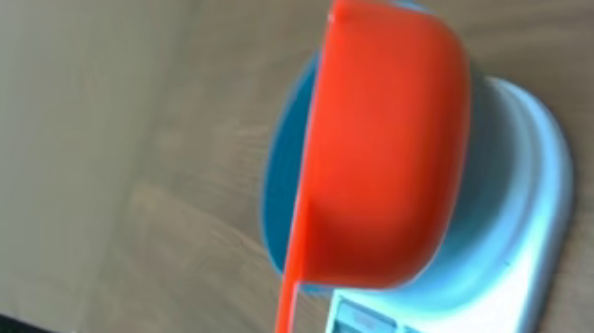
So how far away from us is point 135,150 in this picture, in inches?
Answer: approx. 39.9in
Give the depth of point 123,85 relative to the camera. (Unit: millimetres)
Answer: approx. 985mm
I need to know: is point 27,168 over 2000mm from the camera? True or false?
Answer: false
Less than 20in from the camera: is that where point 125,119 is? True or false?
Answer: false
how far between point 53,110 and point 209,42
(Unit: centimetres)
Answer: approx. 27.2cm
